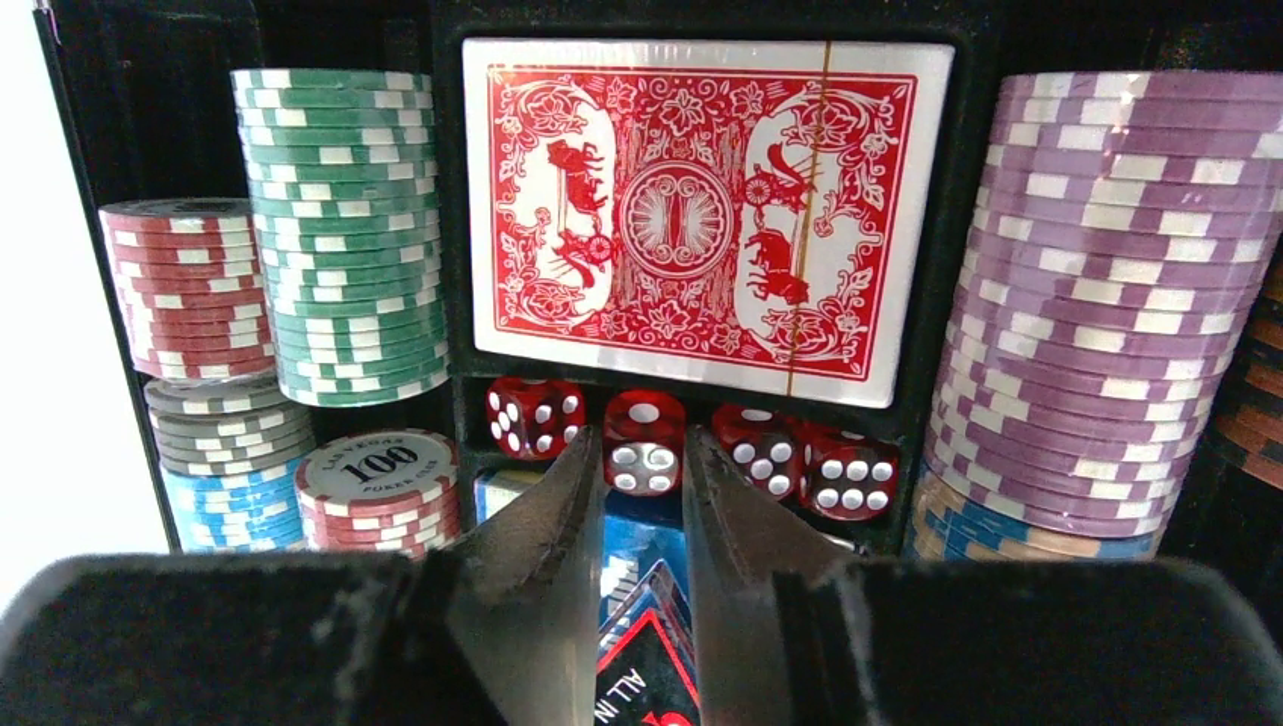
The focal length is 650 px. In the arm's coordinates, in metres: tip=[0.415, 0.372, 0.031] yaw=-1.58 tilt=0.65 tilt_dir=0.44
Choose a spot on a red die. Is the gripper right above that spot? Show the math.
Red die: pixel (531, 407)
Going straight down, the gripper lands at: (643, 442)
Error right in the image ≈ -0.024 m
Error up in the image ≈ 0.008 m
Image right, in the arm's axes = (cos(yaw), sin(yaw)) = (cos(-1.58), sin(-1.58)) = (-0.009, -1.000)
Image up, in the arm's axes = (-sin(yaw), cos(yaw)) = (1.000, -0.009)
Move = error right * image right + error up * image up = -0.024 * (-0.009, -1.000) + 0.008 * (1.000, -0.009) = (0.008, 0.024) m
Goal = tip + move = (0.415, 0.372) + (0.008, 0.024) = (0.423, 0.396) m
Distance to move = sqrt(0.008^2 + 0.024^2) = 0.025 m
Lined up (within 0.02 m)? 0.025 >= 0.02, so no
